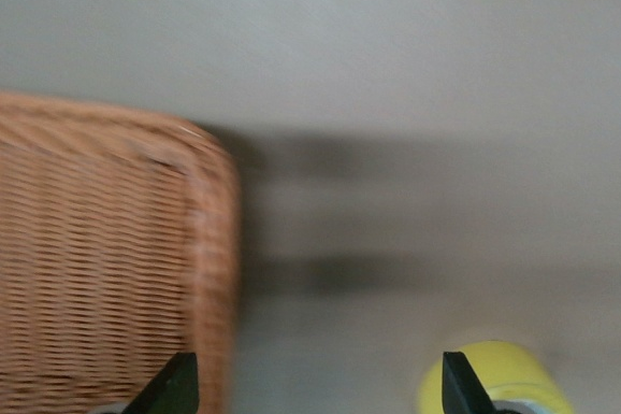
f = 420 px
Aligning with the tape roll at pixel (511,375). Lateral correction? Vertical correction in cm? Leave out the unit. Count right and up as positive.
[+12, -6]
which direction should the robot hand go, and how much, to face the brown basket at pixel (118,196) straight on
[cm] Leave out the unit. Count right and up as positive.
[-14, +6]
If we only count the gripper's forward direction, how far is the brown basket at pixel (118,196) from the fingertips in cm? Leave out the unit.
12
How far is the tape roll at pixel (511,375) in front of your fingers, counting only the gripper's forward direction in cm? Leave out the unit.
11
